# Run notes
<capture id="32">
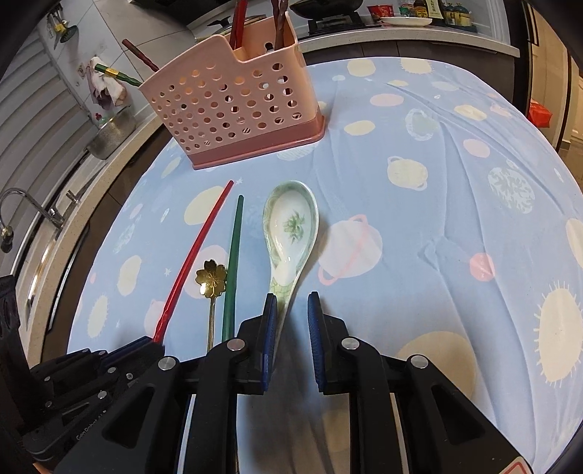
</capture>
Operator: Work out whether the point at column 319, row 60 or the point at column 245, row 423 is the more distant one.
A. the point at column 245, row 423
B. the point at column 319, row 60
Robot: B. the point at column 319, row 60
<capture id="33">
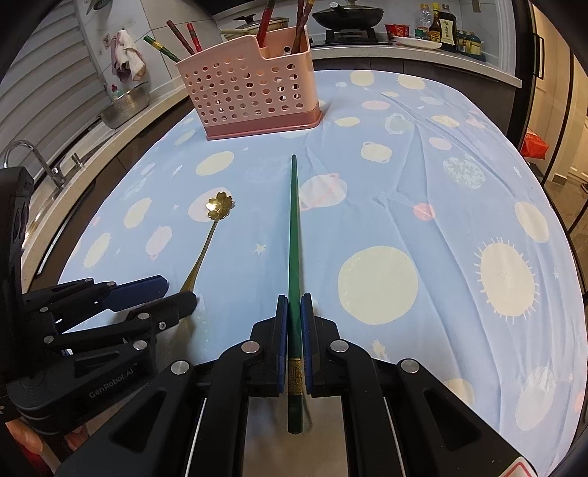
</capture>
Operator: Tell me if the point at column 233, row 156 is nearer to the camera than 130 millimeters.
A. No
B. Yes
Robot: A. No
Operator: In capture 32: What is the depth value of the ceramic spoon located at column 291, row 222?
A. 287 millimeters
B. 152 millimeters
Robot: B. 152 millimeters
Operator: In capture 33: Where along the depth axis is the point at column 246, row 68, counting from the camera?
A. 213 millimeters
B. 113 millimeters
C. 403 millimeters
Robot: A. 213 millimeters
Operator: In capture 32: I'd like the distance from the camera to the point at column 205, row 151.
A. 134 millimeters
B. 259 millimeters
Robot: B. 259 millimeters
